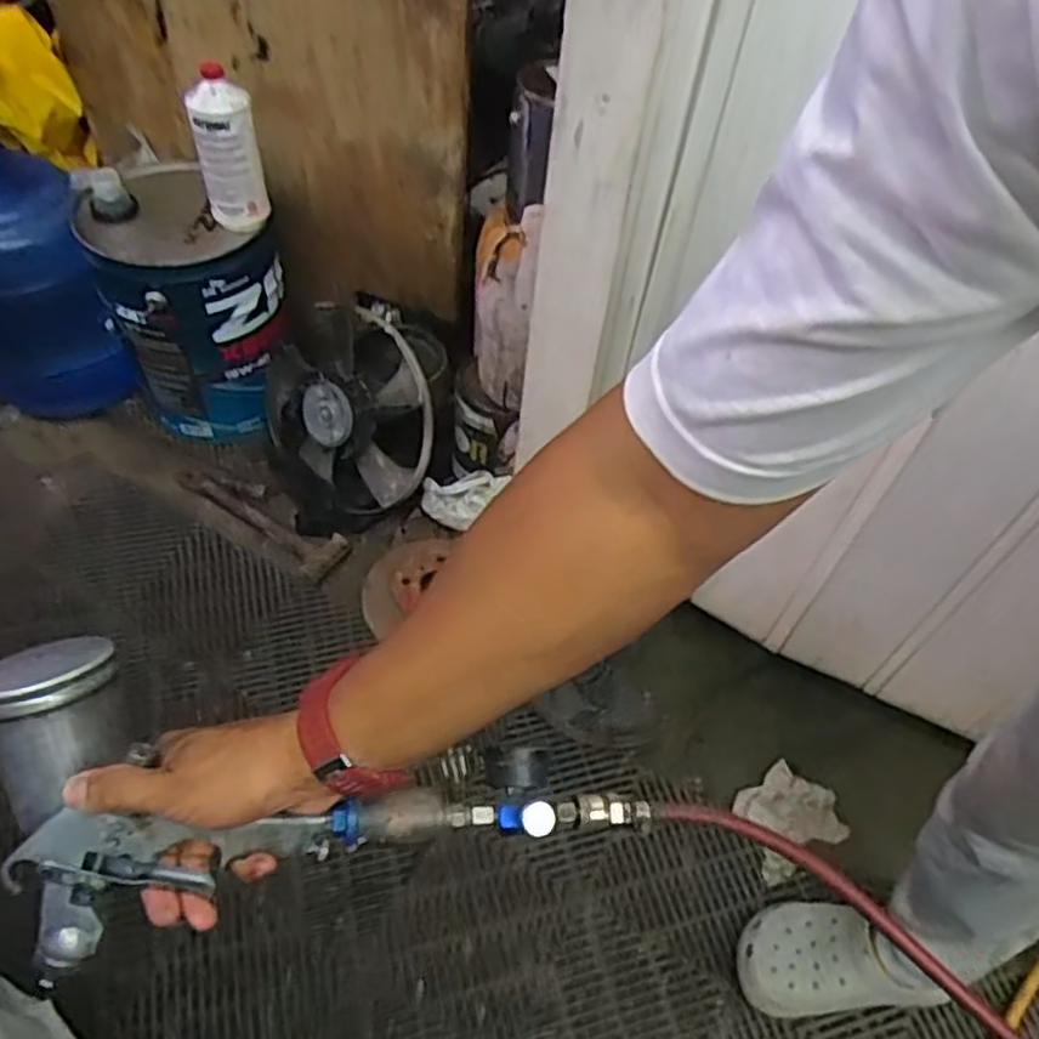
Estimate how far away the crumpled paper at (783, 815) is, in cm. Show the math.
Opposite edges: (764, 883), (846, 825)
Actual size ≈ 13.8 cm
Apparent size = √((846 − 764)² + (883 − 825)²) = 100 px
Focal length ≈ 810 px
Depth = focal length × actual size ÷ apparent size = 810 × 13.8 ÷ 100 = 111.8 cm
